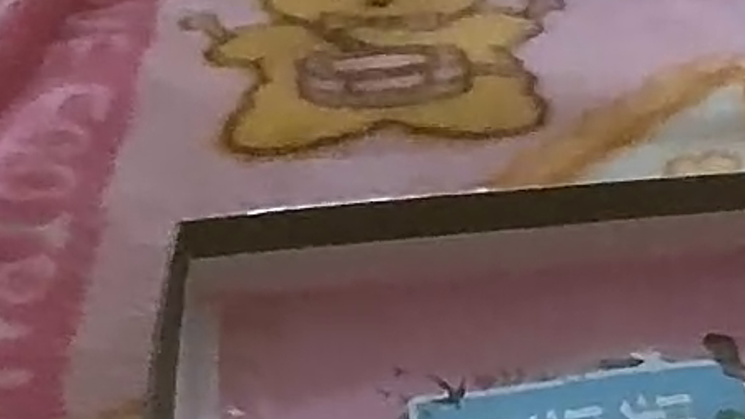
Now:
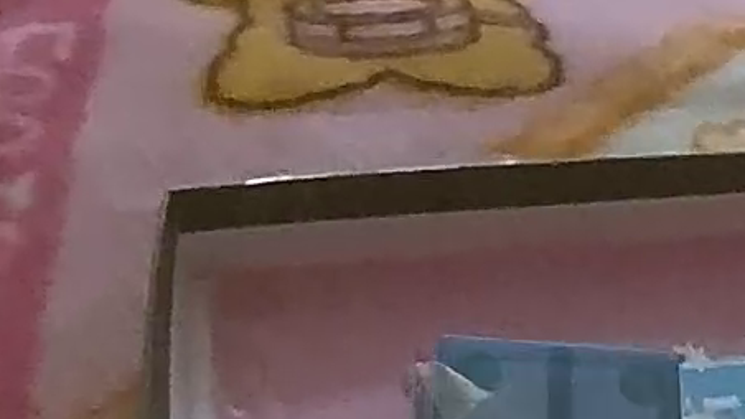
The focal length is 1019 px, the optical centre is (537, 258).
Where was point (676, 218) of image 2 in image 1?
[640, 239]
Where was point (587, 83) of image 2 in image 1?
[571, 122]
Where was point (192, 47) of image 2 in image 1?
[212, 103]
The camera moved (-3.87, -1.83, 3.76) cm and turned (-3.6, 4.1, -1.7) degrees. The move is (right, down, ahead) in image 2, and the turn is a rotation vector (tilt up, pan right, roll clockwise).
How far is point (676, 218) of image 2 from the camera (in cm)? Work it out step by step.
Same point in image 1: (640, 239)
Lens distortion: small
Without the rotation = (640, 239) rotated by (3.6, -4.1, 1.7) degrees = (568, 177)
Shift in x = 568 - 676 = -108 px
Pixels from centre = 568 - 537 = 31 px
Depth = (focal length × move right - pixels from centre × move ahead) / shift = (1019 × (-3.87) - 31 × 3.76) / (-108) = (-3943.53 - 116.56) / (-108) = -4060.09 / (-108) = 37.6 cm
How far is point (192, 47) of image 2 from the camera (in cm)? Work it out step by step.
Same point in image 1: (212, 103)
Lens distortion: too large to triangulate
Estimated depth ≈ 42.3 cm
